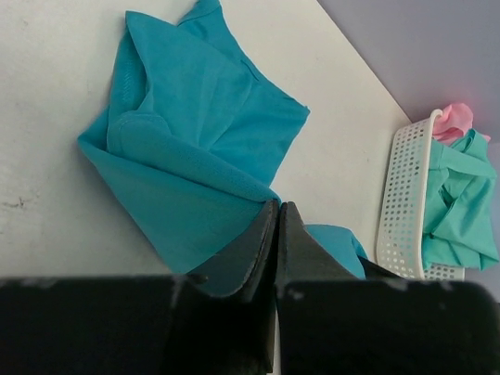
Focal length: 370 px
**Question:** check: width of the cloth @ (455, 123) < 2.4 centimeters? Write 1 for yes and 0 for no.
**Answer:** 0

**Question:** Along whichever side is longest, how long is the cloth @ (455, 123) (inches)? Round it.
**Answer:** 4

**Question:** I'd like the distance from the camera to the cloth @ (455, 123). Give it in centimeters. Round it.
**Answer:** 68

